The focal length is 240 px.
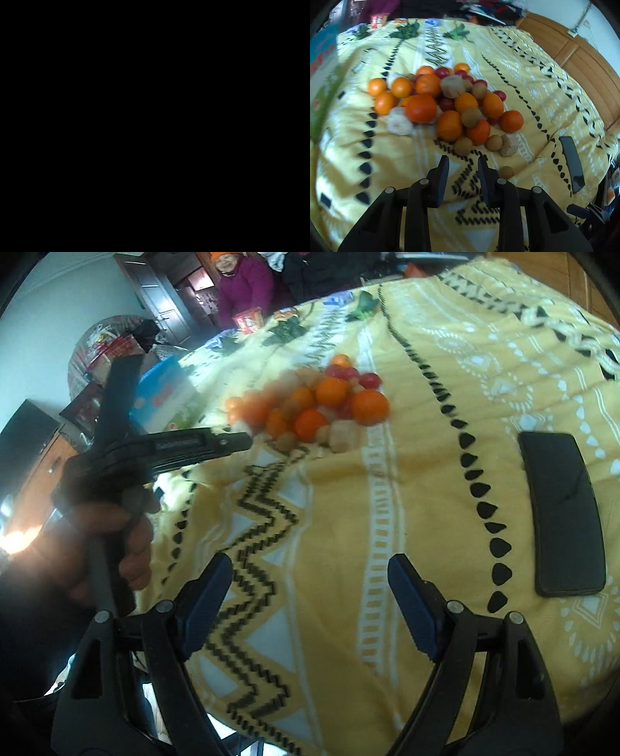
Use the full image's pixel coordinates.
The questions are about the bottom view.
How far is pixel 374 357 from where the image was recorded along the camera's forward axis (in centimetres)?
35.4

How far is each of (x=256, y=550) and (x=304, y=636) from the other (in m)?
0.088

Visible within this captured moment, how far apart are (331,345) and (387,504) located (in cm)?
43.7

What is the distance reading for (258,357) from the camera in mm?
541

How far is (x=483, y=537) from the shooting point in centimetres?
13.5

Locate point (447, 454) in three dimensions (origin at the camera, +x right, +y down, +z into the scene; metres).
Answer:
(0.126, -0.040, 0.183)

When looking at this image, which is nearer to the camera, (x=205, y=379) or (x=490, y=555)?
(x=490, y=555)

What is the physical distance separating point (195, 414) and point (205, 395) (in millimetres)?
94

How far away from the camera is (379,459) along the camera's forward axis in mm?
196

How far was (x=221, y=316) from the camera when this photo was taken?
4.294 feet

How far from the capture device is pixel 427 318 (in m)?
0.416

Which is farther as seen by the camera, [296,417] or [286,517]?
[296,417]

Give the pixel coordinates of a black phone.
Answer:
(561, 516)

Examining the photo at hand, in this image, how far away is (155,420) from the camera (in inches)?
14.11

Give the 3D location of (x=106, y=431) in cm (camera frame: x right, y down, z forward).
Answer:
(-13.9, -4.7, 11.8)

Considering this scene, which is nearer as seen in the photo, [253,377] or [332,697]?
[332,697]

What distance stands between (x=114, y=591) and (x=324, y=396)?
294 millimetres

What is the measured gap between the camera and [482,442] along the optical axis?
0.561 ft
